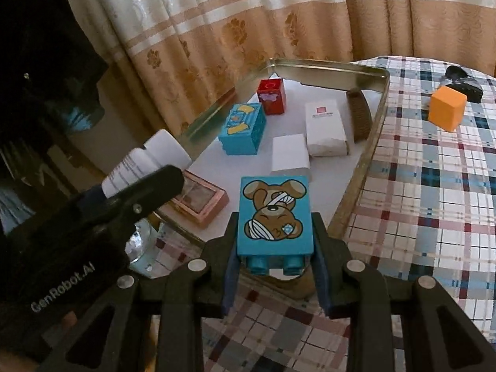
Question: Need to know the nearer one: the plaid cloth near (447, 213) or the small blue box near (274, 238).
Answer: The small blue box

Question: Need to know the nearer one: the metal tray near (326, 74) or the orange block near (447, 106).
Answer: The orange block

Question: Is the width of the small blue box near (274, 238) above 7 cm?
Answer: Nope

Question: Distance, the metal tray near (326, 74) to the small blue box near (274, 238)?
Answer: Approx. 29.9 cm

